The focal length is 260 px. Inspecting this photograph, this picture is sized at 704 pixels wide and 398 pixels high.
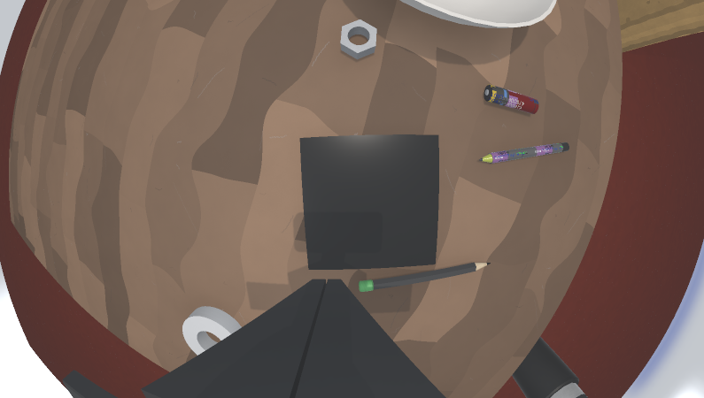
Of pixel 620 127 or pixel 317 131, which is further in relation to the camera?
pixel 620 127

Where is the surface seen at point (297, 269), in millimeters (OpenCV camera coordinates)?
(-46, 59, 207)

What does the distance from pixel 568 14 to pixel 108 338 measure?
2390mm

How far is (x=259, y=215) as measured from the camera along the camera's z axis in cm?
19.9

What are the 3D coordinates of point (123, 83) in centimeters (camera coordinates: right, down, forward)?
(-23.8, -12.0, 17.6)

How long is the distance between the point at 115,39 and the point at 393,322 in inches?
16.91

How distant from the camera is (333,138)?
18.5 cm

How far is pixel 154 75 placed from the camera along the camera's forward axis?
176mm

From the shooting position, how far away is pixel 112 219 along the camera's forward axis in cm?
20.0

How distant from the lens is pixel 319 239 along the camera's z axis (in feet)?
0.650

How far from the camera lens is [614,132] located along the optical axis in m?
0.184

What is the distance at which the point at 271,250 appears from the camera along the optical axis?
0.669ft

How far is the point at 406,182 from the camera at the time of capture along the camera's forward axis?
0.191m

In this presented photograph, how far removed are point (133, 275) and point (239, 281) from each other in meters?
0.148

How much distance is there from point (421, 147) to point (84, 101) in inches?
15.13

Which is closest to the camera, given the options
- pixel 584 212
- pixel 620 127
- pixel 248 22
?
pixel 248 22
